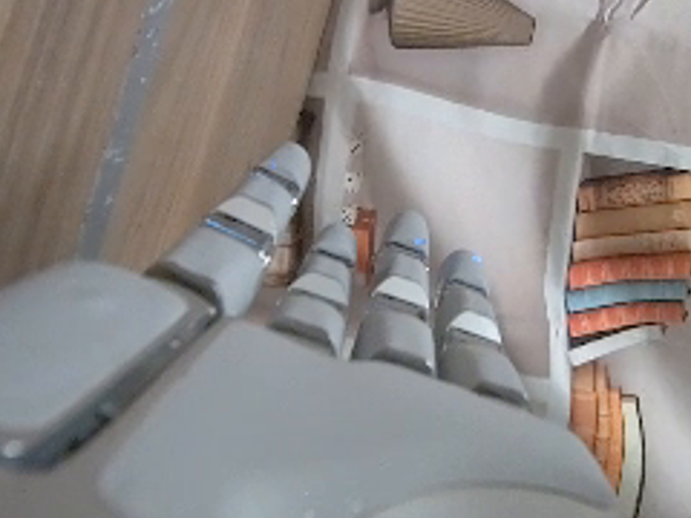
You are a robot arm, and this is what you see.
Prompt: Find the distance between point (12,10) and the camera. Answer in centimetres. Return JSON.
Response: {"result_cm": 18.0}

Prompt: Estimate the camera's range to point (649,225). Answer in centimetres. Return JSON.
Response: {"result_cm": 47.7}

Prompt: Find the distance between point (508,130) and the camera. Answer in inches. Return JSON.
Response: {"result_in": 20.0}

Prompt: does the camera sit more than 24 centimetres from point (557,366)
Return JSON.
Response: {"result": true}

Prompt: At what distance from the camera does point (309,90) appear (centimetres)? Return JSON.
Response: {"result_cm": 50.5}

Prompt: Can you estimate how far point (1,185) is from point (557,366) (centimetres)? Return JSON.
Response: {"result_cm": 40.3}

